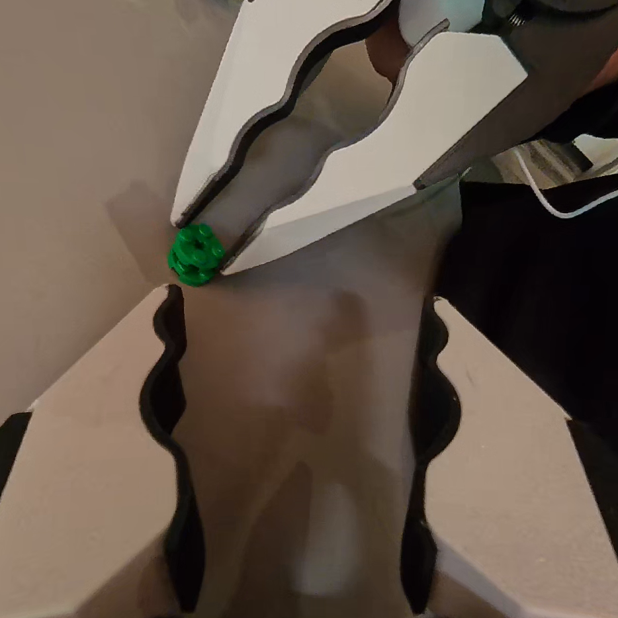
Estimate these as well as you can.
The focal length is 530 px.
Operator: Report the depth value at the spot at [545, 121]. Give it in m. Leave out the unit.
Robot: 0.149
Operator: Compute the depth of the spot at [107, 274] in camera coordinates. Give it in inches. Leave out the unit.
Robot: 6.2
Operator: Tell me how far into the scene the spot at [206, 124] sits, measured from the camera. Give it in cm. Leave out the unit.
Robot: 15.6
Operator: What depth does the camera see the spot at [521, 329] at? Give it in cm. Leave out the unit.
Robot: 22.8
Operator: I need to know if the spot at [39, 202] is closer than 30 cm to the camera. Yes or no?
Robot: Yes
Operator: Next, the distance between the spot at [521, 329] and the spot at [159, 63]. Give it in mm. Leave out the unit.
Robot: 180
